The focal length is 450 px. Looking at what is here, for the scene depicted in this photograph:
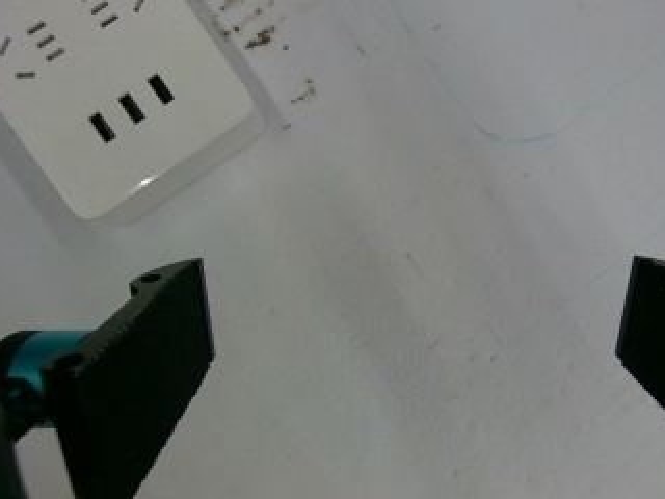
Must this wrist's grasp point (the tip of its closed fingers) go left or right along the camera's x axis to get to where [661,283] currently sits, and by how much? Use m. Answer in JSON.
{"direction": "right", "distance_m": 0.046}

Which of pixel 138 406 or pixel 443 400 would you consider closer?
pixel 138 406

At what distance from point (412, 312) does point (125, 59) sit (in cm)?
16.3

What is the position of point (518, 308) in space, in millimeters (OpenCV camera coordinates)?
(90, 29, 212)

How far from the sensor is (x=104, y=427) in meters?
0.068

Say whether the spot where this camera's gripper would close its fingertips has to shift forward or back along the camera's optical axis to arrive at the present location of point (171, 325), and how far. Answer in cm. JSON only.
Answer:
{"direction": "back", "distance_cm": 2.2}

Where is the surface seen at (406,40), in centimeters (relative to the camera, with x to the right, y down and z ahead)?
(3.6, -10.0, 21.3)

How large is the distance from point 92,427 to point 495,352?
0.614 feet

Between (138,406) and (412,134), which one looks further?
(412,134)

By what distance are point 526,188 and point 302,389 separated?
14.5cm

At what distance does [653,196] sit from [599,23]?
0.291ft

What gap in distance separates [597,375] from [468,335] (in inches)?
2.66

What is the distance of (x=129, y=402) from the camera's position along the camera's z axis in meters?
0.074

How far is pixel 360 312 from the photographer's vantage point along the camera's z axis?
8.41 inches

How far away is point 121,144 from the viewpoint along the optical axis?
0.185 meters

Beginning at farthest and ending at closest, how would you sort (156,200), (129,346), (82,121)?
(156,200)
(82,121)
(129,346)

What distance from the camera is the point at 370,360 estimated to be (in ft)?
0.701

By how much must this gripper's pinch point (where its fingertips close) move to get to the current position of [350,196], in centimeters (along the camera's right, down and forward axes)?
(-0.8, -3.4, 10.2)

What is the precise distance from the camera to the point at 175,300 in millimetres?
91

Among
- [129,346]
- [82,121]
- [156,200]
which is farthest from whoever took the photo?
[156,200]

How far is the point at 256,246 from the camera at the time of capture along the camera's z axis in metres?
0.214

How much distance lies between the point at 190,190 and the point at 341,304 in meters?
0.089

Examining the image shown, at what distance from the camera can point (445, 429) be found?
21.3 centimetres

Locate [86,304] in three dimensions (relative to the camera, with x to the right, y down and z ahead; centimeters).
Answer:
(-11.3, 2.5, 21.6)

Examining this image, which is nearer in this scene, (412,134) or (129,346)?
(129,346)

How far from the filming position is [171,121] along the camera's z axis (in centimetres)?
18.5

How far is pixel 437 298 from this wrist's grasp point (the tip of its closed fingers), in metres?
0.108
